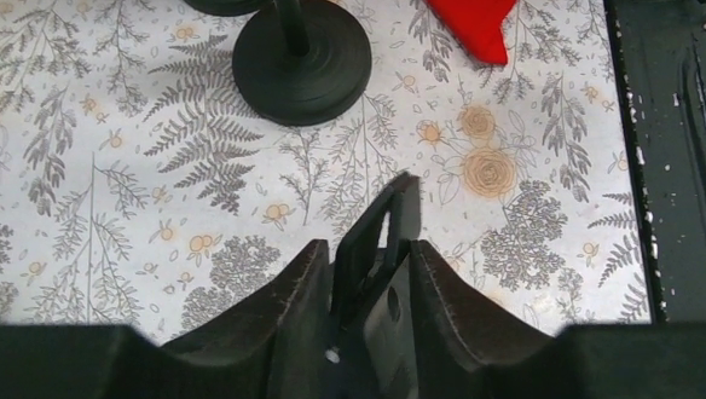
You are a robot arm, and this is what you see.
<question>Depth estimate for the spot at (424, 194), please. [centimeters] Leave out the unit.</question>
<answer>38.9</answer>
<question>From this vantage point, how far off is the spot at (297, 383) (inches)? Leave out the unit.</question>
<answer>3.2</answer>
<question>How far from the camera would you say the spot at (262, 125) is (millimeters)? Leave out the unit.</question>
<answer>411</answer>
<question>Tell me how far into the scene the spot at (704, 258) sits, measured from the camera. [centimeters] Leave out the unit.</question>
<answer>36.2</answer>
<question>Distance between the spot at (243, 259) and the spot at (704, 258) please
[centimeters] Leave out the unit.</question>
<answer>33.4</answer>
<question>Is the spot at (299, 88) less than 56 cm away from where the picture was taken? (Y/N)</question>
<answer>Y</answer>
